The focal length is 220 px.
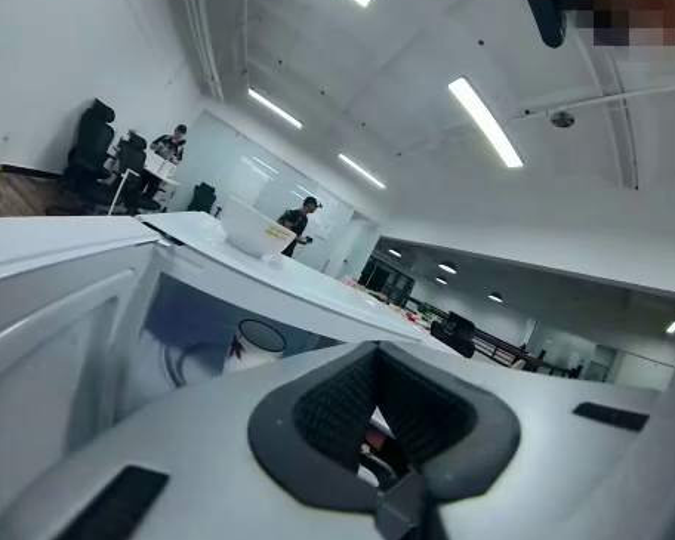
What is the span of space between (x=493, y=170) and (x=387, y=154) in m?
2.566

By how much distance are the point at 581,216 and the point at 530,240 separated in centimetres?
78.2

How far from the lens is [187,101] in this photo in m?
3.493

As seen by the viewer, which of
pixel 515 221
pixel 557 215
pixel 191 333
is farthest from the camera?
pixel 515 221

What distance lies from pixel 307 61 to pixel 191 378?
4.760 meters

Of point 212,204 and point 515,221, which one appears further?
point 212,204

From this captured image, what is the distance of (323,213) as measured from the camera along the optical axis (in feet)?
18.009

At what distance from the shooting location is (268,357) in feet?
1.045

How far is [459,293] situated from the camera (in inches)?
276.22

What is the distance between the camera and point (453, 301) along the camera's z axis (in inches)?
276.15

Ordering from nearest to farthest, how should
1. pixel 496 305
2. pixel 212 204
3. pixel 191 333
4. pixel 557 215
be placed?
pixel 191 333, pixel 557 215, pixel 212 204, pixel 496 305

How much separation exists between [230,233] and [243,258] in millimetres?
39

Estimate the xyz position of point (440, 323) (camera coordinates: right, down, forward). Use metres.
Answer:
(0.975, 0.543, 2.020)

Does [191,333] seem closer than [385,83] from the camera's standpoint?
Yes

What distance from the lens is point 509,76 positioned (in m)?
1.434

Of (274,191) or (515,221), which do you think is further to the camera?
(274,191)

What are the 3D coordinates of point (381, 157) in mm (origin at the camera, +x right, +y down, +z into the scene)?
(1049, -2837, 5092)

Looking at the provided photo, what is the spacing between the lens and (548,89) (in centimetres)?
124.7

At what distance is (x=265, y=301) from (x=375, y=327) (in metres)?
0.141

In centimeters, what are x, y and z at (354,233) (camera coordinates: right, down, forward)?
(43.6, -97.2, 582.5)

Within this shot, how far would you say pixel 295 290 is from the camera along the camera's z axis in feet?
0.805

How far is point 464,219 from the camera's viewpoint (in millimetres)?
3602

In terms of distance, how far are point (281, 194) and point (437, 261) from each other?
4.702 metres
